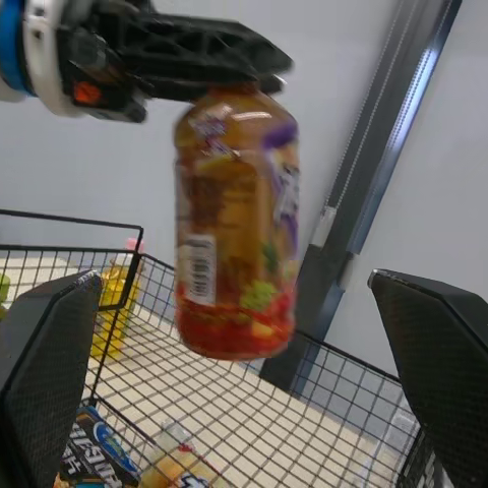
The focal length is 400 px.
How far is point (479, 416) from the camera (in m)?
0.065
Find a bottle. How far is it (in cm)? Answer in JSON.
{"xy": [237, 167], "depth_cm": 15.6}
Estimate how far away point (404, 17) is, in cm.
66.6
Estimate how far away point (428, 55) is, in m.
0.642
